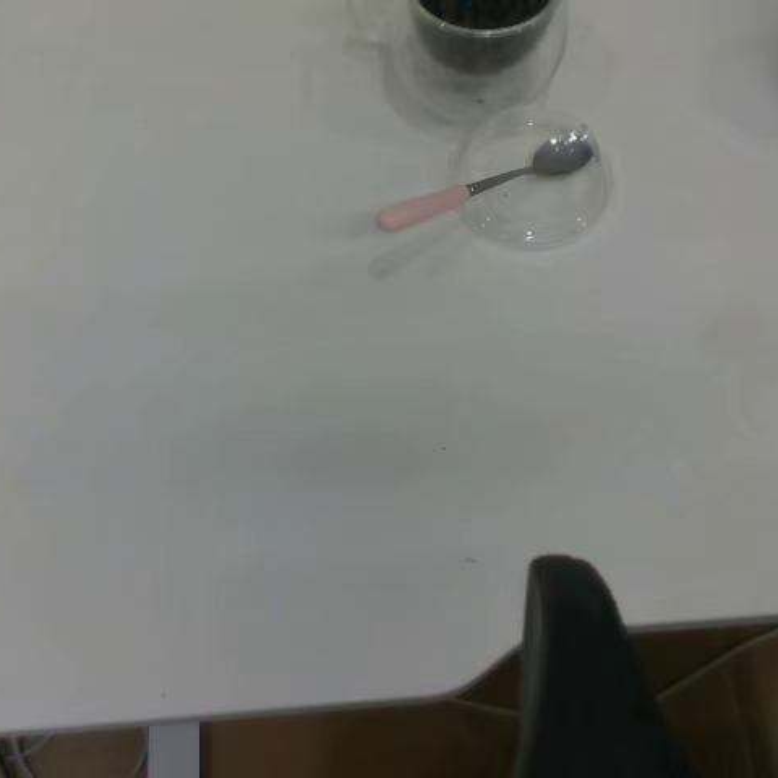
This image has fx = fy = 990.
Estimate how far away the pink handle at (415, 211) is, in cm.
55.2
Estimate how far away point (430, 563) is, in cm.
47.4
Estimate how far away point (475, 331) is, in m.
0.53
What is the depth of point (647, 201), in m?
0.56
